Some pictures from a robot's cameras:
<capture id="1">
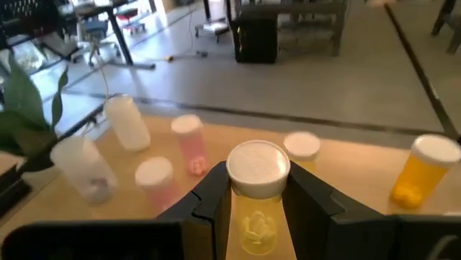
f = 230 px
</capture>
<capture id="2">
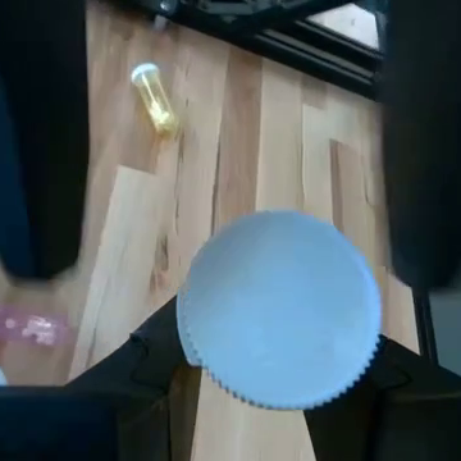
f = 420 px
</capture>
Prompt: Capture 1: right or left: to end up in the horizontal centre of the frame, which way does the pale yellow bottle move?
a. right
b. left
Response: b

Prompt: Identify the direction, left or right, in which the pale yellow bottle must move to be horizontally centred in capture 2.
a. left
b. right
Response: b

